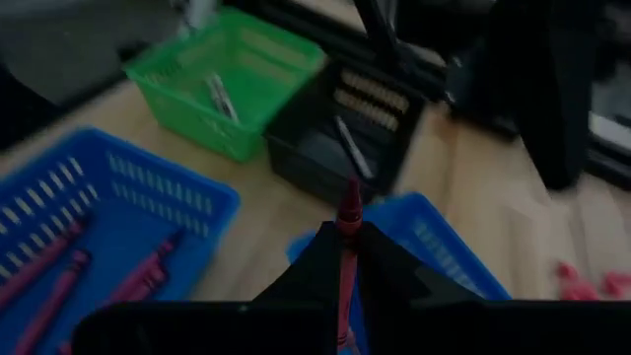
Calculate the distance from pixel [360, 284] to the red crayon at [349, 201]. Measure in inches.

around 1.0in

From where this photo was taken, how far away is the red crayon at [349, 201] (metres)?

around 0.101m

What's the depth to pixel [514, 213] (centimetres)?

around 33.1cm

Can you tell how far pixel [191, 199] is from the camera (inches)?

around 8.2in

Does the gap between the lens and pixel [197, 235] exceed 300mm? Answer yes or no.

no

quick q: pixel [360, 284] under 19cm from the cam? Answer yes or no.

yes

